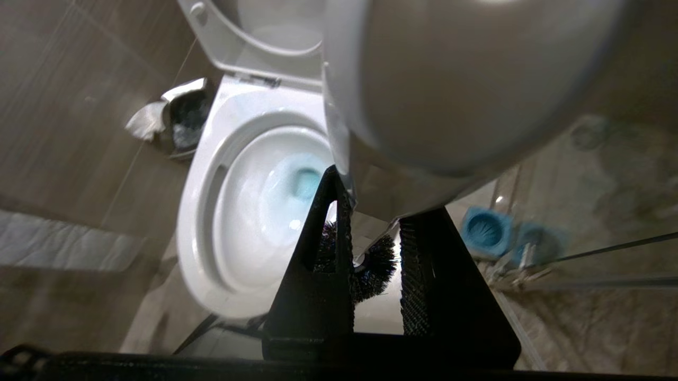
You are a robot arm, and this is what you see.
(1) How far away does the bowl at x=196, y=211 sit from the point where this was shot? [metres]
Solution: Roughly 0.712 m.
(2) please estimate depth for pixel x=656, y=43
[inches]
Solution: Roughly 26.9 in.
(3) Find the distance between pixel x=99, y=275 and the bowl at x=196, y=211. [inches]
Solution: Roughly 20.0 in.
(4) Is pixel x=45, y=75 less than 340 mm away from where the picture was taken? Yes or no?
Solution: No.
